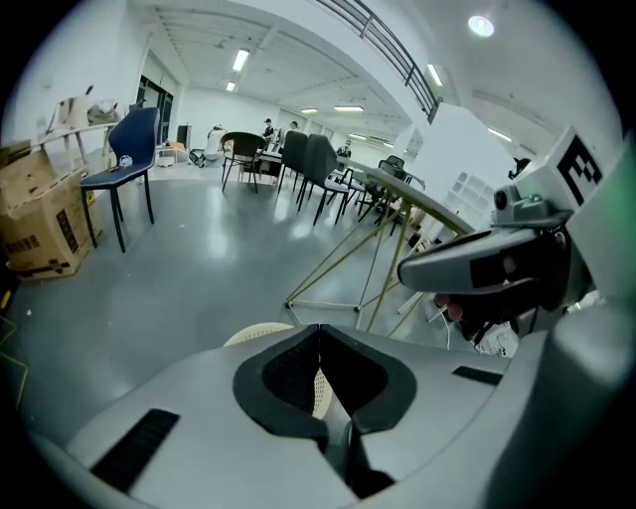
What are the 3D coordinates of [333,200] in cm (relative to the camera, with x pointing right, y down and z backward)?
(29.3, -99.8, -296.7)

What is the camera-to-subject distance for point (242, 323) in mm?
627

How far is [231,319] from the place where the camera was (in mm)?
619

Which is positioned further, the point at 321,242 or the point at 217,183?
the point at 217,183

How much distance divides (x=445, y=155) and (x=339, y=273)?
4738 millimetres

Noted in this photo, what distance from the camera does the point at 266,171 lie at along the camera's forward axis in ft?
8.24

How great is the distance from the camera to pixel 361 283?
3.824ft

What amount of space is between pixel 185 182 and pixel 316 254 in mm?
2151

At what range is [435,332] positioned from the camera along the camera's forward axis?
0.97 metres

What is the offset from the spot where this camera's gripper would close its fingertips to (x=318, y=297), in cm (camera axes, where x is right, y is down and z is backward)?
(-1.1, 25.3, -80.8)

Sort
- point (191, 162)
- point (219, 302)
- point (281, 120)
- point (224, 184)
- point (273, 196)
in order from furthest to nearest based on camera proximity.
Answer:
point (281, 120) > point (191, 162) > point (273, 196) > point (224, 184) > point (219, 302)

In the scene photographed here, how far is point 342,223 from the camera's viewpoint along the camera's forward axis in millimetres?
2077

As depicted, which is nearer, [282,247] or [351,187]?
[282,247]

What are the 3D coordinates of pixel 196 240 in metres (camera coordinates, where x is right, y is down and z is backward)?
(-0.887, -0.066, -0.909)

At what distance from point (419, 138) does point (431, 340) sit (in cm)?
551.5

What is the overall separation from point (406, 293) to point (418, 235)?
162.0cm

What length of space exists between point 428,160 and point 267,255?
5015 mm

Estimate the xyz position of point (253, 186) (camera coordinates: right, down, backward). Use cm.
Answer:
(-100.5, -97.1, -211.6)

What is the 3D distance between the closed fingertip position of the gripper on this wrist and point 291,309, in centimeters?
72.8

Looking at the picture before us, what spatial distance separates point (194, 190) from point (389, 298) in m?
2.45

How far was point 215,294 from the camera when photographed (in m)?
0.68

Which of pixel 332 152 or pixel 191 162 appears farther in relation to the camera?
pixel 191 162

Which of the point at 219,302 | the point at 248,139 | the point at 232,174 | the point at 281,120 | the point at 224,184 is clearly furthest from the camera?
the point at 281,120

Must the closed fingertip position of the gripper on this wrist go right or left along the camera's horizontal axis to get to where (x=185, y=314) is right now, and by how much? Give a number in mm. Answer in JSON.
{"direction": "left", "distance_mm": 637}

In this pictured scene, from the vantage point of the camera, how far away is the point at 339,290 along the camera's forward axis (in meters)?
1.03

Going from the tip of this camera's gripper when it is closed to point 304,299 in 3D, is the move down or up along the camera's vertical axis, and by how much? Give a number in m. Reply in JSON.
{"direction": "down", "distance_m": 0.250}

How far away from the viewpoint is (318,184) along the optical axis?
1460mm
